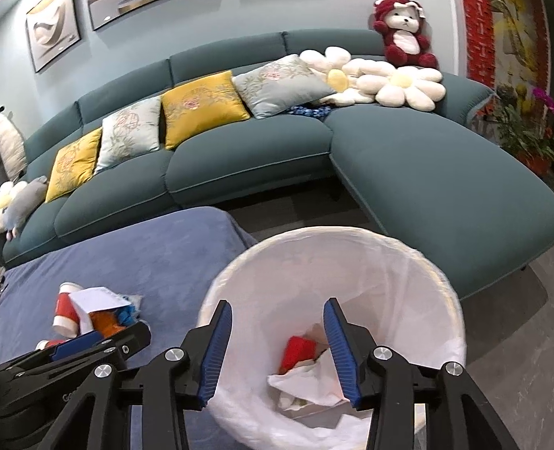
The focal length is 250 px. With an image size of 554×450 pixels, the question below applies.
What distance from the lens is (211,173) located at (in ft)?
3.075

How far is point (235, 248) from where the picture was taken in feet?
1.457

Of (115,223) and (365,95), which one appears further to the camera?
(365,95)

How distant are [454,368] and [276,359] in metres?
0.287

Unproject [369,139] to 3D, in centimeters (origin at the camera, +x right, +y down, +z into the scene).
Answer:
(32.1, -30.6, 79.9)

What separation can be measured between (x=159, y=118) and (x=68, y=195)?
2.261 feet

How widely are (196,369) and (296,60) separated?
4.777 feet

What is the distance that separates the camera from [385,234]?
587 mm

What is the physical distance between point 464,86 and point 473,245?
1.106 meters

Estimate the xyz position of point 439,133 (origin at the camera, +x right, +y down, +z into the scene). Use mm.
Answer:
(626, -373, 777)

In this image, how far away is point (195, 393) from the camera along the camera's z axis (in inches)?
2.41

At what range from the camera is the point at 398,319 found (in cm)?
27.7

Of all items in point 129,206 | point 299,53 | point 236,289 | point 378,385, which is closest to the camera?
point 378,385

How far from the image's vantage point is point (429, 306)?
8.61 inches

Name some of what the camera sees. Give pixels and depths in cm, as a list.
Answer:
- red paper cup (295, 351): 31.2 cm
- white-lined round waste bin (416, 273): 23.9 cm

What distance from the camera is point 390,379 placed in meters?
0.060

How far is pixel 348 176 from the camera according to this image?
799 millimetres

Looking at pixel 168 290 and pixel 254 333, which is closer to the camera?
pixel 254 333
